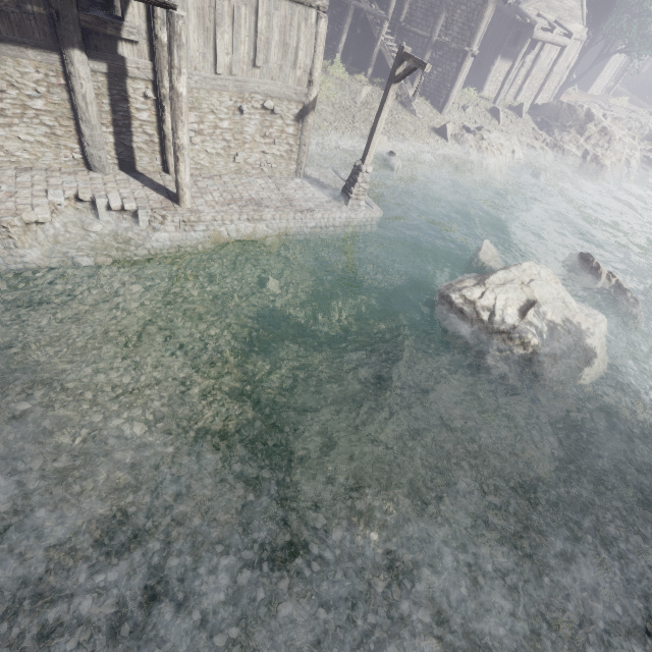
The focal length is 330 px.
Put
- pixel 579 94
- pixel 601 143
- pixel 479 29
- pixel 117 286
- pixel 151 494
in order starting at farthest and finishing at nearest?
pixel 579 94 → pixel 601 143 → pixel 479 29 → pixel 117 286 → pixel 151 494

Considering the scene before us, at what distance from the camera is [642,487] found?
845 centimetres

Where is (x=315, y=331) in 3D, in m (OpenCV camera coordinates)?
(-0.32, 0.17, 9.63)

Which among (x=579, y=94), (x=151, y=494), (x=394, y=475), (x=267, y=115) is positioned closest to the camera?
(x=151, y=494)

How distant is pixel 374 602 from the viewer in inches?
220

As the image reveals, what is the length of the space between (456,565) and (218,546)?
448 centimetres

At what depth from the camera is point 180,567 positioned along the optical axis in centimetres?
537

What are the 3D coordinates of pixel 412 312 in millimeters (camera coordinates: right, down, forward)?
(2973, -475, 11258)

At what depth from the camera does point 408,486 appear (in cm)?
713

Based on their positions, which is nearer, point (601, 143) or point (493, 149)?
point (493, 149)

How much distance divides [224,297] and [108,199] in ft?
14.0

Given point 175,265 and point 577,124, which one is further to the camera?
point 577,124

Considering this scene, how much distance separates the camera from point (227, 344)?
28.1 feet

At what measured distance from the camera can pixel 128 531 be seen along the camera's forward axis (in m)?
5.52

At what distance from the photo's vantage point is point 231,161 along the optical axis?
12.0m

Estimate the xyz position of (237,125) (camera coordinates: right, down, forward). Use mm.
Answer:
(-3049, -6927, 11281)

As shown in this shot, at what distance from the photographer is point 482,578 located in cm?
617

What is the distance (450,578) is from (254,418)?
4.93 m

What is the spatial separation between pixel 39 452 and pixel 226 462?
3362 millimetres

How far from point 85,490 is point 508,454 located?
9.26m

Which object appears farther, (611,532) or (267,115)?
(267,115)

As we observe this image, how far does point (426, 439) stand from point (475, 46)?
957 inches

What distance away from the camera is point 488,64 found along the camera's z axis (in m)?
26.8
